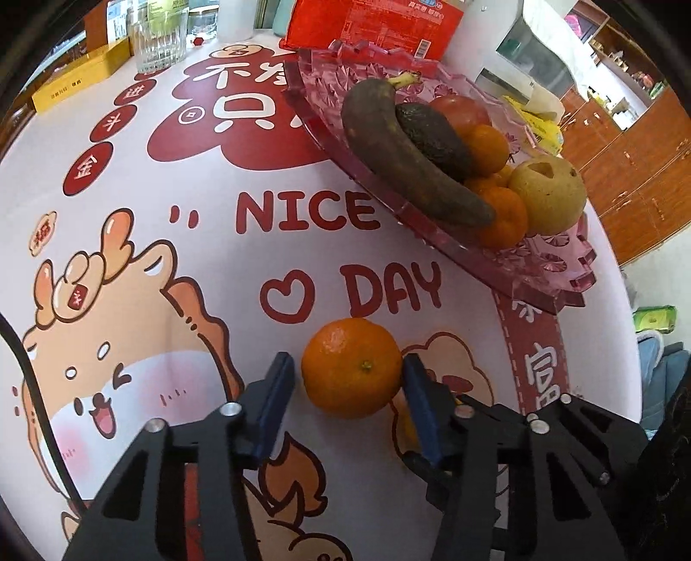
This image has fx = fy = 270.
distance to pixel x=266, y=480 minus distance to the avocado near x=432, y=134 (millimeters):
-51
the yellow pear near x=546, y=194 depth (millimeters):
142
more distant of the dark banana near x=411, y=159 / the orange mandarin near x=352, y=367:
dark banana
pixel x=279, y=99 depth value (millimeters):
208
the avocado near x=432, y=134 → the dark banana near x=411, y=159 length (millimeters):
41
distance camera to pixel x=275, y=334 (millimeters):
130
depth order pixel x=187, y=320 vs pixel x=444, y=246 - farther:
pixel x=187, y=320
